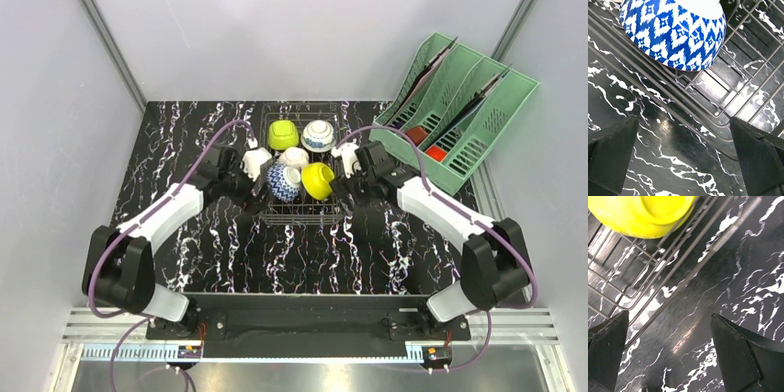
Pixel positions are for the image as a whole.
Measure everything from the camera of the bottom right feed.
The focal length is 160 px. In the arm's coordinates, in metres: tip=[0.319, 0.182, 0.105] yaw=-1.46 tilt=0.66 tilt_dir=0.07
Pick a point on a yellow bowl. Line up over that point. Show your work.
Yellow bowl: pixel (634, 212)
Where the gripper would land: (667, 295)
Error right in the picture ≈ -0.025 m
Error up in the picture ≈ 0.087 m
Picture right, in the arm's axes = (cos(yaw), sin(yaw)) = (cos(-1.46), sin(-1.46)) = (0.111, -0.994)
Picture up, in the arm's axes = (-sin(yaw), cos(yaw)) = (0.994, 0.111)
Move = error right × picture right + error up × picture up = -0.025 × (0.111, -0.994) + 0.087 × (0.994, 0.111) = (0.084, 0.035) m
New position = tip + move = (0.319, 0.182) + (0.084, 0.035) = (0.403, 0.217) m
Distance to move = √(0.084² + 0.035²) = 0.091 m
Lined up to begin with (within 0.02 m)? 0.091 ≥ 0.02, so no
